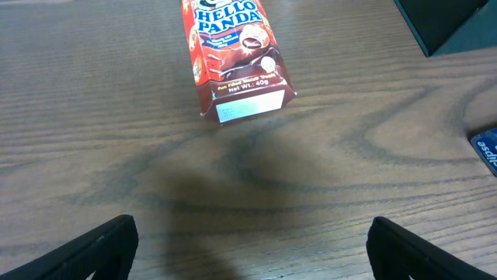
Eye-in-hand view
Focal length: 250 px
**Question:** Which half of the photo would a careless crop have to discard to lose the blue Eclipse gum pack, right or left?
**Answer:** right

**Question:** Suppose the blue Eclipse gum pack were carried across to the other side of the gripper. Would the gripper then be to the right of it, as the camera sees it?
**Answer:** yes

